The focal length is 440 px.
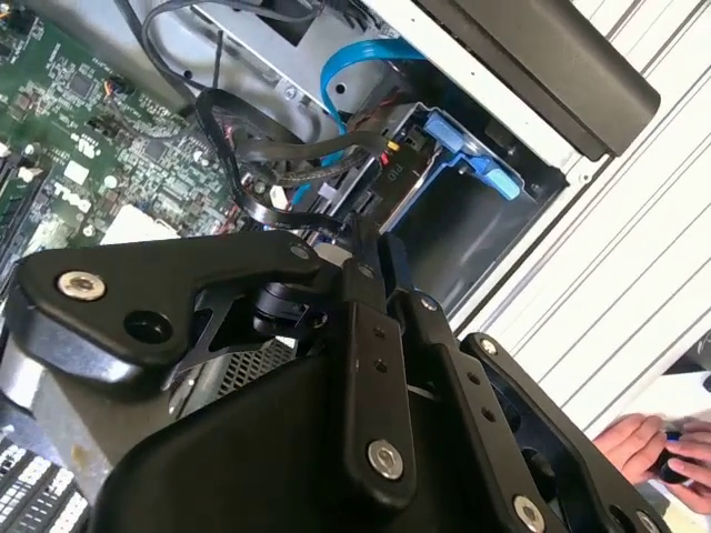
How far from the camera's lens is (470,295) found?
0.640ft

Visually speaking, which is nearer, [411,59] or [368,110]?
[411,59]

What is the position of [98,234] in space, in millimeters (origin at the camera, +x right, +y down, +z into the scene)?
(-186, -22, 319)

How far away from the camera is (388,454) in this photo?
2.66 inches

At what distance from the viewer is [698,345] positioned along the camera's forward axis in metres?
0.42

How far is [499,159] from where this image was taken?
0.18m

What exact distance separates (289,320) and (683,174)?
1.214ft

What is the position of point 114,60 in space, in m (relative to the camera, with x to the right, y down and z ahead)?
(-0.161, -0.137, 0.293)

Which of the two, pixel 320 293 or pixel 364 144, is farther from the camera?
pixel 364 144

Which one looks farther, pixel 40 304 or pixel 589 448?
pixel 589 448

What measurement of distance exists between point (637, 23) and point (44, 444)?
39.7 centimetres

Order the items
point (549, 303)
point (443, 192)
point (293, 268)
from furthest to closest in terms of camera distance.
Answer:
point (549, 303) → point (443, 192) → point (293, 268)

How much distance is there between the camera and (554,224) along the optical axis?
18.4 centimetres

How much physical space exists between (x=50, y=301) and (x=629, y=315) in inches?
16.93

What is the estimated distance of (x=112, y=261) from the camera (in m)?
0.08

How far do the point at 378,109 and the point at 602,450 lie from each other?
1.795 ft

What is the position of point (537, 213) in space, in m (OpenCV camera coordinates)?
(0.079, -0.022, 0.188)

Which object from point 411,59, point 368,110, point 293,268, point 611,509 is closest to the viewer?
point 611,509

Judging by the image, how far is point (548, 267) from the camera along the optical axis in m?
0.37

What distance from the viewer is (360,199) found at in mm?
194

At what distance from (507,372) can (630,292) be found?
32.9cm

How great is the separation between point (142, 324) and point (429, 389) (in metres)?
0.06

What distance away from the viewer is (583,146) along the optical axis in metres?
0.17
